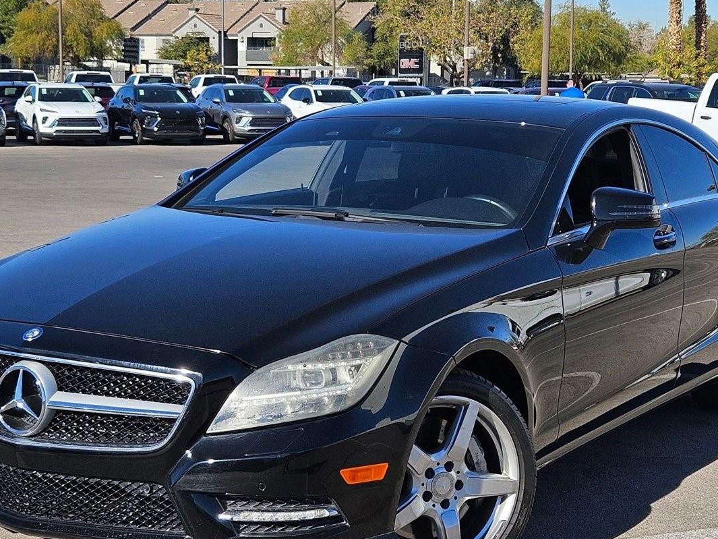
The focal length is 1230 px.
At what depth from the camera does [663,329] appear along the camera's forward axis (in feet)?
17.6

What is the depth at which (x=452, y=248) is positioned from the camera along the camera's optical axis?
443cm

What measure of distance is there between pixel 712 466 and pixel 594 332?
3.99 ft

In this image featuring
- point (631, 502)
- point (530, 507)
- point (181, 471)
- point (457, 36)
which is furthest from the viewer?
point (457, 36)

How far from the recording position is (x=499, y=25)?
78063 mm

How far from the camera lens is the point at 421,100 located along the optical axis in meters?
5.98

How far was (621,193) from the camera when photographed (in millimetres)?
4802

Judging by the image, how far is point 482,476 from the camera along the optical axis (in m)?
4.12

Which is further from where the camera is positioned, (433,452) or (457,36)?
(457,36)

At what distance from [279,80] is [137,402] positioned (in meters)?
44.8

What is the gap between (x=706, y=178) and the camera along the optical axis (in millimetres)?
6133

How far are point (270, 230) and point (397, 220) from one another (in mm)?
522

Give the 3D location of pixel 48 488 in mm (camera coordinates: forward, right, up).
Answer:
(3746, -947, -669)

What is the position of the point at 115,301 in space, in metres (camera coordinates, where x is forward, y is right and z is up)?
(4.02, -0.80, -0.10)

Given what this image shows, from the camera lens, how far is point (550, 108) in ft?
18.2

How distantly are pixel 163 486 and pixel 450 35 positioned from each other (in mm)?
72092

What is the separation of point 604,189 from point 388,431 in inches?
63.8

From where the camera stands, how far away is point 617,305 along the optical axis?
195 inches

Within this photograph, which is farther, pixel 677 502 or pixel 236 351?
pixel 677 502

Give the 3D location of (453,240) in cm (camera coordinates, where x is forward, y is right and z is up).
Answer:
(455, 35, 11)

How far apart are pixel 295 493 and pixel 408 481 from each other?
46 centimetres

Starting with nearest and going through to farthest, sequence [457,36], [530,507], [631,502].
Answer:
[530,507], [631,502], [457,36]
